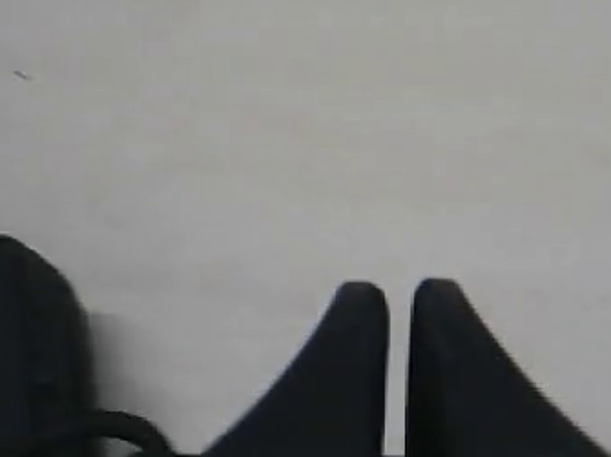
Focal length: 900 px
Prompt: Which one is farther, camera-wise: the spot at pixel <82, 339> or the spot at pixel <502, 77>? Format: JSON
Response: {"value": "spot at pixel <502, 77>"}

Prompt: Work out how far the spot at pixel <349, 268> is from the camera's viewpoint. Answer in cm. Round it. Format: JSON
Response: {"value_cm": 36}

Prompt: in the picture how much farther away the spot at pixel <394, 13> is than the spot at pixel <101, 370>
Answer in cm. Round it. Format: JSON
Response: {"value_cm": 7}

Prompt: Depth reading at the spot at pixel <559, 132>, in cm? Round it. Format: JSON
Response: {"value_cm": 38}

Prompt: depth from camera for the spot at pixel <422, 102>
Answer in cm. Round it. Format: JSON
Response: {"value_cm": 40}

